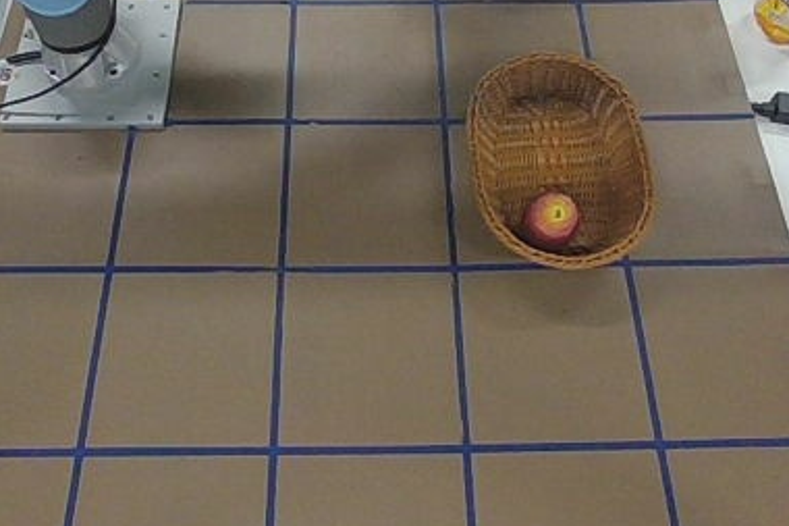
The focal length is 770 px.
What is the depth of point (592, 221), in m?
1.072
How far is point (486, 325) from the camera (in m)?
1.021
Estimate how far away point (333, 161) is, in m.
1.146
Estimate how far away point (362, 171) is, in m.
1.137
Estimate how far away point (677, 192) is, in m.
1.115
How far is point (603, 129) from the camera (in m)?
1.140
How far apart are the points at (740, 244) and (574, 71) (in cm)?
33.7
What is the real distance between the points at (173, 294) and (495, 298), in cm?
43.8
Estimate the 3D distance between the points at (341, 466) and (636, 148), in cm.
58.1
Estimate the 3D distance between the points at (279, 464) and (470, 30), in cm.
72.9
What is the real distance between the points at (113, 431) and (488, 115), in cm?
66.5
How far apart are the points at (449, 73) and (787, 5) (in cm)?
59.1
